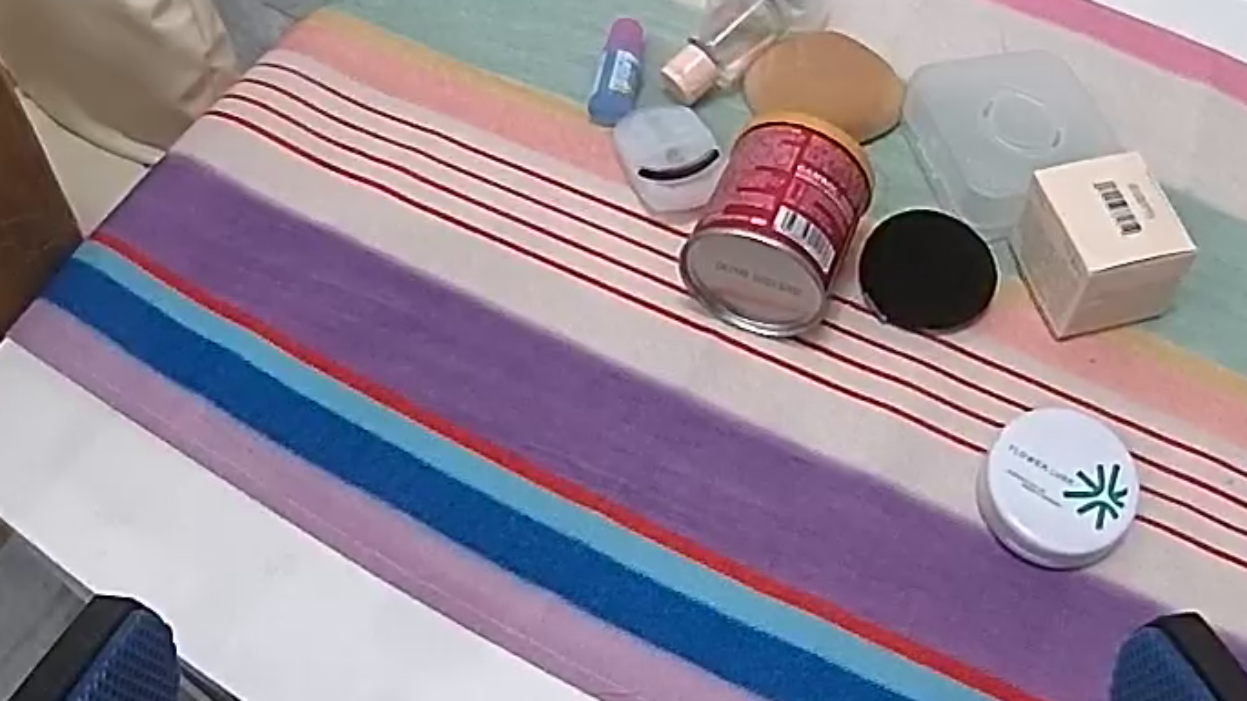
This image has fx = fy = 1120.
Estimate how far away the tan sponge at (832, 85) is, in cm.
48.3
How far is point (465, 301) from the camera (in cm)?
41.9
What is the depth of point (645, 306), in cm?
41.7
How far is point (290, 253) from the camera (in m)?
0.43
